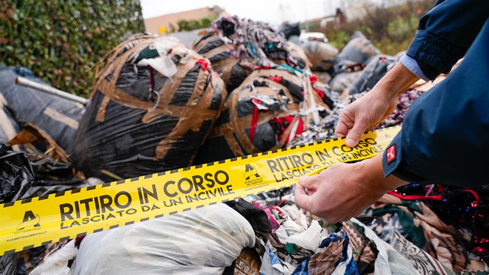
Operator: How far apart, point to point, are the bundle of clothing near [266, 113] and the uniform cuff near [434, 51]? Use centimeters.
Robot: 80.7
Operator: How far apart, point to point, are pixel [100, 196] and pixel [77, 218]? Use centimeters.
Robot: 7.4
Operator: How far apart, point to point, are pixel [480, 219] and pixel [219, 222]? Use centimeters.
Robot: 81.5
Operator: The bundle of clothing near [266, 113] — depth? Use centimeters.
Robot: 170.9
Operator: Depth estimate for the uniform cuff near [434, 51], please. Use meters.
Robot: 1.020
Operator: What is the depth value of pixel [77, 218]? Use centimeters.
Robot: 94.2
